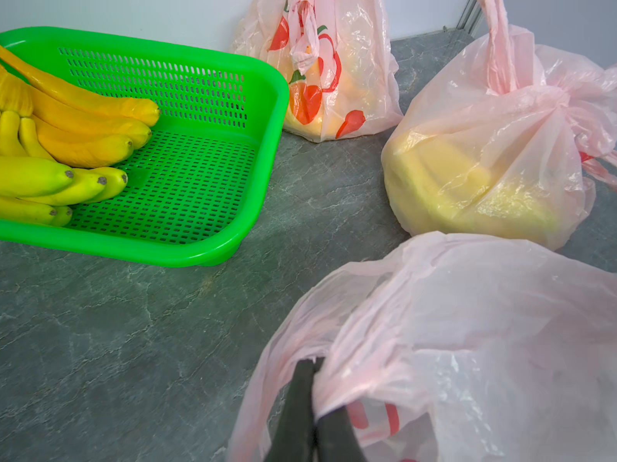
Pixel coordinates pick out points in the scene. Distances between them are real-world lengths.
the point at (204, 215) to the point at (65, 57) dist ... 271 millimetres
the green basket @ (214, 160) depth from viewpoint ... 362 millimetres
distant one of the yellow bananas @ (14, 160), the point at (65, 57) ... the point at (65, 57)
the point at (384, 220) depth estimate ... 343 millimetres
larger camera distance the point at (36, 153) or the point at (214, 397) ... the point at (36, 153)
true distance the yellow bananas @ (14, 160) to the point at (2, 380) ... 185 millimetres
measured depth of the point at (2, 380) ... 233 millimetres
